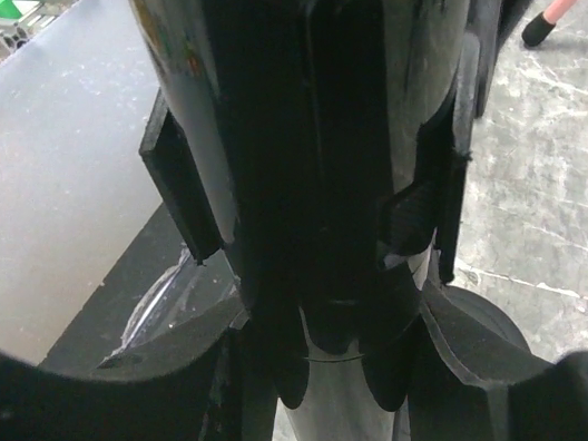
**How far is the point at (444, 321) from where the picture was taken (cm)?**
about 9 centimeters

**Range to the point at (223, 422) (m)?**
about 0.08 meters

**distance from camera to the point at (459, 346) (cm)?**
about 8 centimeters

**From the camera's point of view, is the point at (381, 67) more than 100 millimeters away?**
no

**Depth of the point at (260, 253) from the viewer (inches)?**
about 3 inches

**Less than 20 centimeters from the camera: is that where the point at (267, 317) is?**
yes

